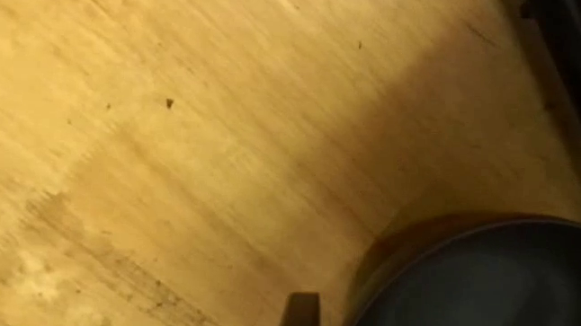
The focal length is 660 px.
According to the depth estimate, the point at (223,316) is 35 cm from the camera.
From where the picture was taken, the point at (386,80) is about 33 cm away.
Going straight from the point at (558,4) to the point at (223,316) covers 22 cm.
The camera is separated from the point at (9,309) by 35 cm.
